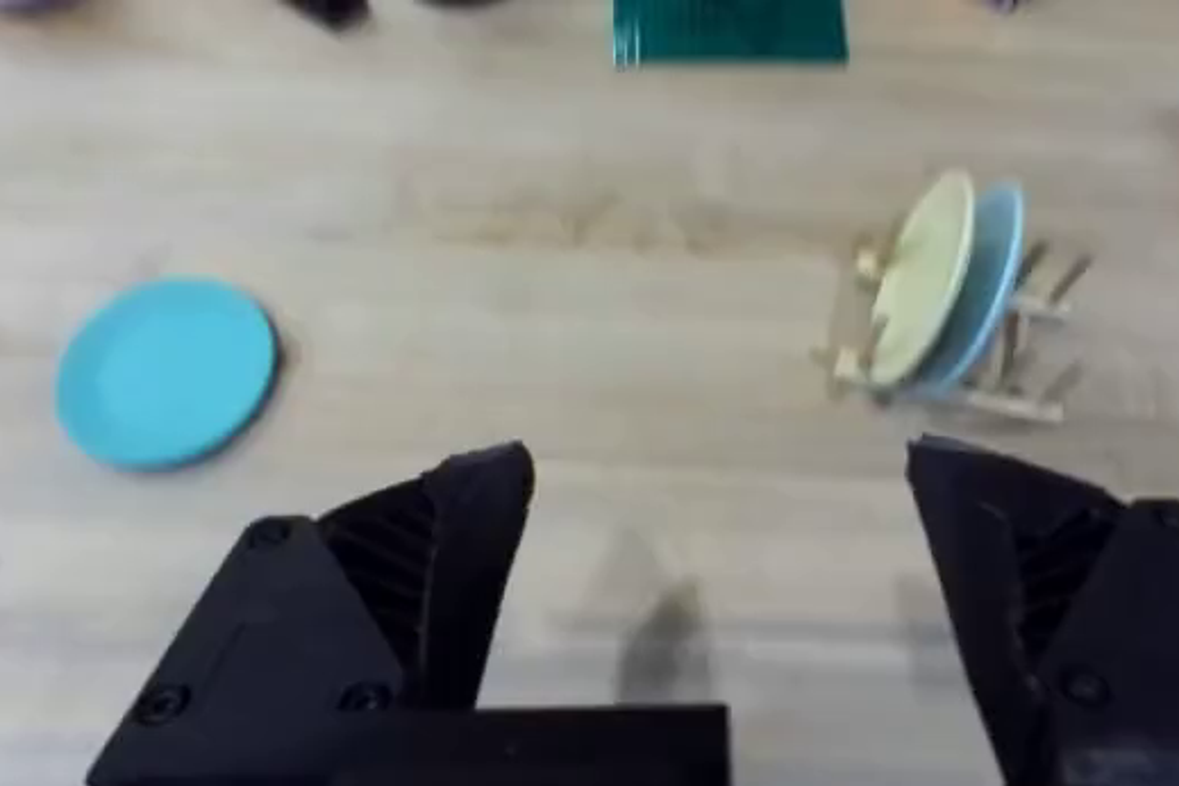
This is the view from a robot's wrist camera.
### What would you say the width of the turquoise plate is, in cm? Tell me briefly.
Measured across, the turquoise plate comes to 12.0 centimetres.

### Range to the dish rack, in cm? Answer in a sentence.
In this image, the depth of the dish rack is roughly 48.3 centimetres.

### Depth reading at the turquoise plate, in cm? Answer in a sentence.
The distance from the camera to the turquoise plate comes out to 46.0 centimetres.

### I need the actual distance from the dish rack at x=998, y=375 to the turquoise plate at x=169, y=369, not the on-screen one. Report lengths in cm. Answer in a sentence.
As the crow flies, the dish rack to the turquoise plate is 46.8 centimetres.

